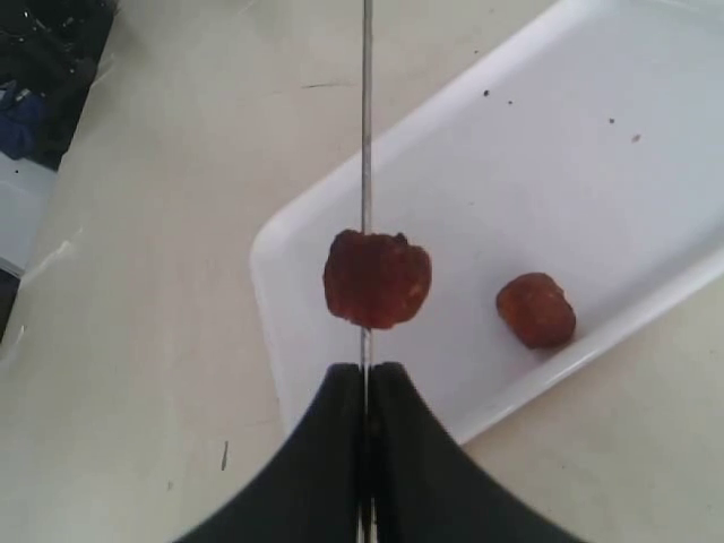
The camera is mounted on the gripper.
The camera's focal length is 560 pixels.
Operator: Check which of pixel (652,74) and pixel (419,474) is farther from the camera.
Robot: Pixel (652,74).
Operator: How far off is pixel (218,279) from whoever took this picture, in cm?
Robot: 35.3 cm.
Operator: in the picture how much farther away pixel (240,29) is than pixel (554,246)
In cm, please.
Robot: 48.7 cm.
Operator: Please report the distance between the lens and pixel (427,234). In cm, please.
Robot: 26.8 cm.
